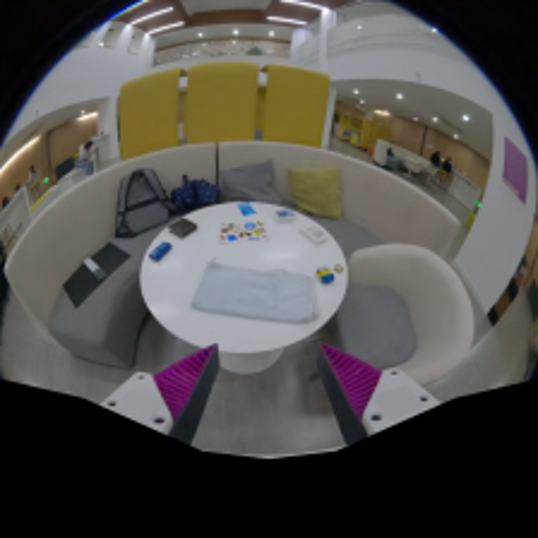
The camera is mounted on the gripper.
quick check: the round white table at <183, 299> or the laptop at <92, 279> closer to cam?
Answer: In the depth comparison of the round white table at <183, 299> and the laptop at <92, 279>, the closer one is the round white table.
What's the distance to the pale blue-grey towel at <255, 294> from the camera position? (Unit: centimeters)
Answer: In this image, the depth of the pale blue-grey towel at <255, 294> is roughly 65.1 centimeters.
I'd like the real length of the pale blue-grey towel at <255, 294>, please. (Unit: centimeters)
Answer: In real life, the pale blue-grey towel at <255, 294> is about 39.0 centimeters long.
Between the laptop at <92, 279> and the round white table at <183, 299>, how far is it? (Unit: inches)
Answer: The straight-line distance between the round white table at <183, 299> and the laptop at <92, 279> is 31.0 inches.
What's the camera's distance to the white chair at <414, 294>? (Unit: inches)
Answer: Measured from the camera, the white chair at <414, 294> is 34.8 inches away.
